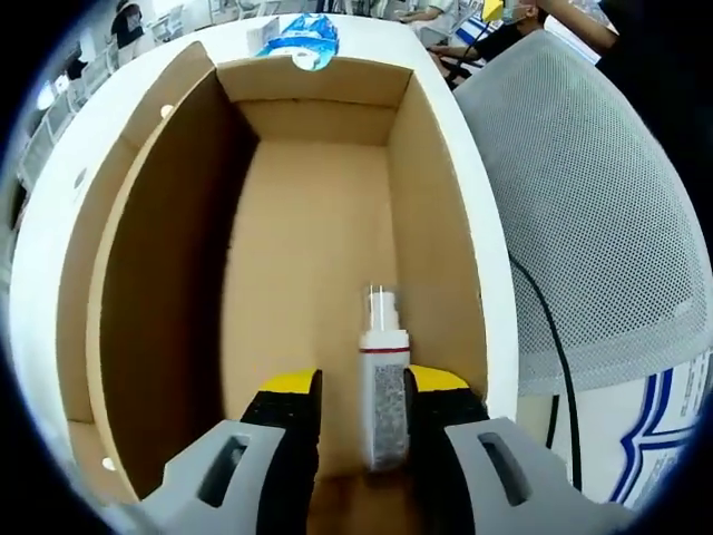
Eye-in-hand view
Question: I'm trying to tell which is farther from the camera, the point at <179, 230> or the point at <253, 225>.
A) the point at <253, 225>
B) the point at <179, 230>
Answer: A

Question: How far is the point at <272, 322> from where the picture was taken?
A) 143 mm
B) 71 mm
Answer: A

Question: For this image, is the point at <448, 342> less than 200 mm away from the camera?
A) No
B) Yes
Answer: B

